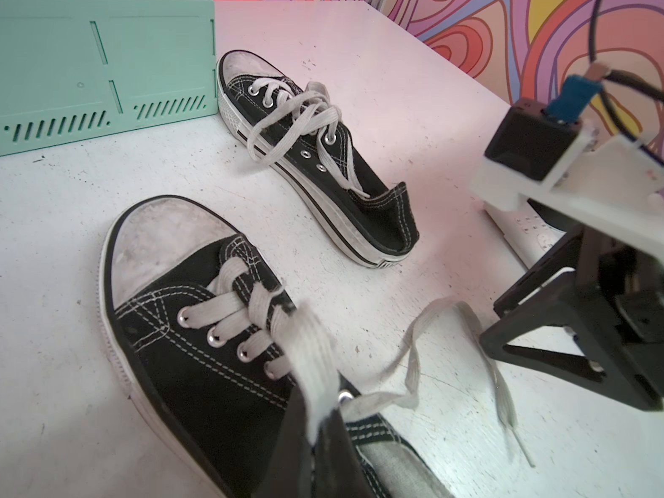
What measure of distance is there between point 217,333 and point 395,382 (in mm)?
115

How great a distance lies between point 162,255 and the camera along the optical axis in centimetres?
14.0

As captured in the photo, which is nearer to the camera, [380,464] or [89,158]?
[380,464]

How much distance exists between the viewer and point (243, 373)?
5.20 inches

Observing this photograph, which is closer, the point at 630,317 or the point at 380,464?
the point at 380,464

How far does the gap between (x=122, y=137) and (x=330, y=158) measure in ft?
0.56

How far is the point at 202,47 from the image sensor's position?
216 mm

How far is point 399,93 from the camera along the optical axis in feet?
1.34

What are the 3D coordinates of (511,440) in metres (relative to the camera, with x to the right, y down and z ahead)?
(0.112, 0.112, 0.188)

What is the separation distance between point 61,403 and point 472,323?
0.845ft

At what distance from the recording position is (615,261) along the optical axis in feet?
0.53

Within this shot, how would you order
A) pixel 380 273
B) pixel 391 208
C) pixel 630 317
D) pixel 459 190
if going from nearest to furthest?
pixel 630 317
pixel 391 208
pixel 380 273
pixel 459 190

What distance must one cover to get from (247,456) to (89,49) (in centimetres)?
24.5

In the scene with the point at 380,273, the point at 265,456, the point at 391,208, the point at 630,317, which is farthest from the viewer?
the point at 380,273

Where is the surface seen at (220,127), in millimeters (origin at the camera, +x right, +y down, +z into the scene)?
(-107, -109, 260)

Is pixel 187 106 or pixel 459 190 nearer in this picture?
pixel 187 106

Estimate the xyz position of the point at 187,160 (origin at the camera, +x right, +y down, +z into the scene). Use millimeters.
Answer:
(-121, -69, 227)

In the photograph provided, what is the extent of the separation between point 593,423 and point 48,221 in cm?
38.8

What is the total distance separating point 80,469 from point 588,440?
29.7 cm

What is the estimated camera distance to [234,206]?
0.22 metres

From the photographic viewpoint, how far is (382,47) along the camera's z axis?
487 mm

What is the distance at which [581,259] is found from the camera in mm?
172

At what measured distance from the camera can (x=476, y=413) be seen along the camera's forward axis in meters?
0.19
